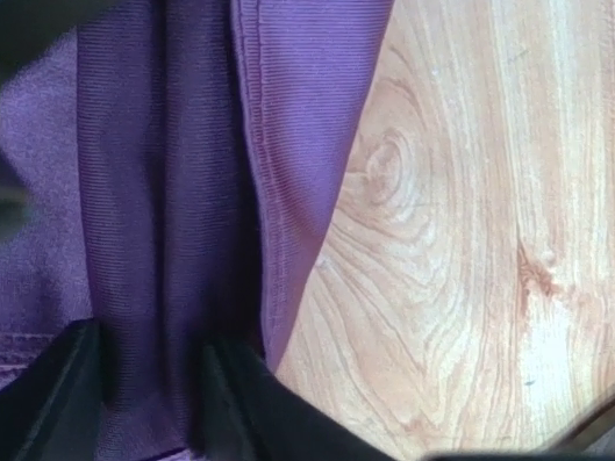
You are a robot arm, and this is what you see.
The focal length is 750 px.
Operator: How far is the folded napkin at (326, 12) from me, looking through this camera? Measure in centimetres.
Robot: 13.3 centimetres
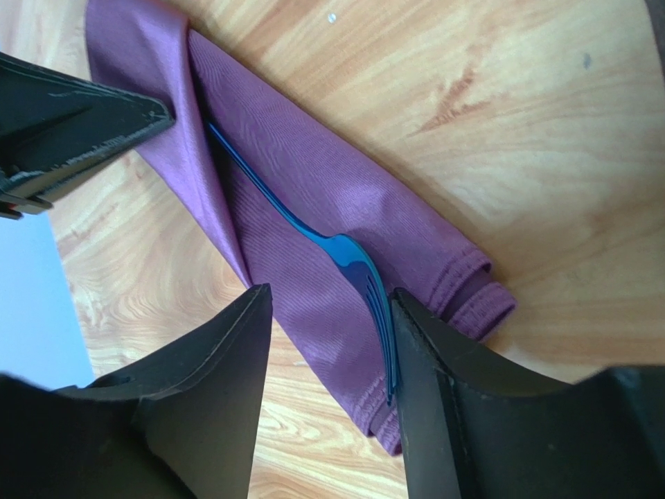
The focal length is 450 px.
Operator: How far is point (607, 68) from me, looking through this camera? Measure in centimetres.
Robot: 10.4 centimetres
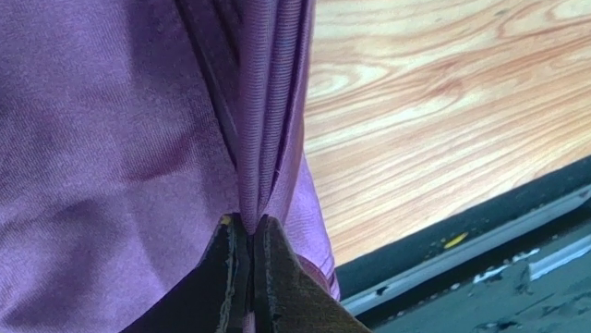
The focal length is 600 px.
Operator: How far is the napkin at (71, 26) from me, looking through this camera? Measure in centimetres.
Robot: 13.8 centimetres
